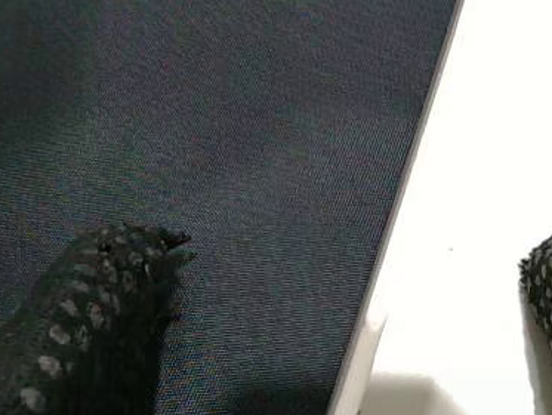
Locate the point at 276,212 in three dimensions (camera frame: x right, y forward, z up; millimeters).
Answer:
(0, 111, -1)

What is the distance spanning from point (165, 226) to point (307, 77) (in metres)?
0.04

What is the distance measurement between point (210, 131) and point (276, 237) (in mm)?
25

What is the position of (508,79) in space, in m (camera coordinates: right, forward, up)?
(0.046, 0.118, 0.025)

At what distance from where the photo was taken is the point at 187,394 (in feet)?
0.31

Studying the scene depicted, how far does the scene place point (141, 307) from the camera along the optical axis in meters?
0.09

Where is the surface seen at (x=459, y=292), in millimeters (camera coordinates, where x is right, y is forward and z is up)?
(31, 103, -15)

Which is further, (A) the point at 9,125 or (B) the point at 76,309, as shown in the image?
(A) the point at 9,125

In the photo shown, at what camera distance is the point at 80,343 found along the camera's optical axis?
0.07 m

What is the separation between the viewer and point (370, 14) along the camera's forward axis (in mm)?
126

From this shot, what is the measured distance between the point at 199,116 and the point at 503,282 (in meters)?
0.06

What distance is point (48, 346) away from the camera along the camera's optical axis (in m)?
0.07

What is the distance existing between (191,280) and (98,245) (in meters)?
0.02

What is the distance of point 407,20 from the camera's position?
127 millimetres

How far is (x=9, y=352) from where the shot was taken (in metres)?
0.06

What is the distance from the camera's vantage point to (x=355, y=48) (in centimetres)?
12.4

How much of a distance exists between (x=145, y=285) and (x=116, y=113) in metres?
0.04

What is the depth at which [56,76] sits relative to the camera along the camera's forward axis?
4.59 inches

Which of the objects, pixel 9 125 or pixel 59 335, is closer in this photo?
pixel 59 335

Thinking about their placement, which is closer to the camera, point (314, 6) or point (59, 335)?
point (59, 335)

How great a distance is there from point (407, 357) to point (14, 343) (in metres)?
0.06
